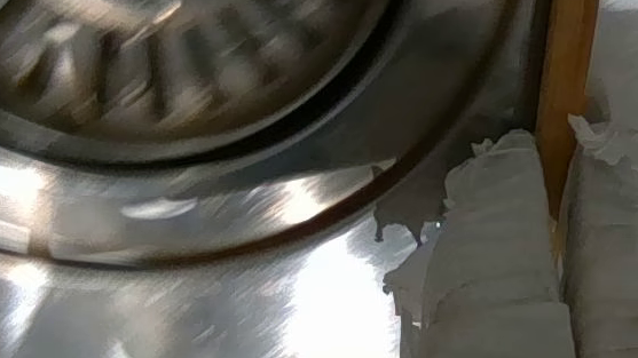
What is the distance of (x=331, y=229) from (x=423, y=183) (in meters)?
0.018

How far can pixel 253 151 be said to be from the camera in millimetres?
132

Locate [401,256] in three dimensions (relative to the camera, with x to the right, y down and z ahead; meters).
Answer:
(0.015, 0.014, 0.135)

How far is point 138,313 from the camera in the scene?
5.51 inches

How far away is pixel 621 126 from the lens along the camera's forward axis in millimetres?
130

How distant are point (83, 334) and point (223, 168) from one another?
0.040m

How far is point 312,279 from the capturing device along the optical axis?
0.137 metres

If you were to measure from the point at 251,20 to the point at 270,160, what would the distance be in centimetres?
2.4

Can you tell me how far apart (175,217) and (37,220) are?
0.022m

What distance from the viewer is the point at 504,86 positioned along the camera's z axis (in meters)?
0.128

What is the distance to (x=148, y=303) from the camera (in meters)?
0.139

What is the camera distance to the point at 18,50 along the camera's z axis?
0.425 feet

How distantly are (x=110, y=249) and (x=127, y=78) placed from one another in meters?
0.030

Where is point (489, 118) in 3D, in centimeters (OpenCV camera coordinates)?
(3.0, -1.1, 12.9)

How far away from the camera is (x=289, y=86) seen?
12.8cm

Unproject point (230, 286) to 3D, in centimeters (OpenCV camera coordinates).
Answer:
(-1.5, 1.9, 13.8)

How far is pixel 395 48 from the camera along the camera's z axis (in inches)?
4.98
